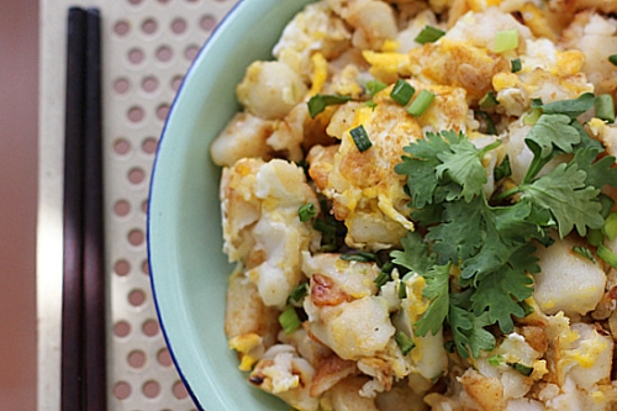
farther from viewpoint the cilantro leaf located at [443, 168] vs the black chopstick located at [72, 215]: black chopstick
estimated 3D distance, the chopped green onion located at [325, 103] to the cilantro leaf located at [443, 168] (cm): 6.2
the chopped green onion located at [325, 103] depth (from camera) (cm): 40.2
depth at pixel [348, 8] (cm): 41.4
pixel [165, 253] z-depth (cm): 40.0
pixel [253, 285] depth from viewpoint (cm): 40.6
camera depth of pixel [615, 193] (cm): 37.7
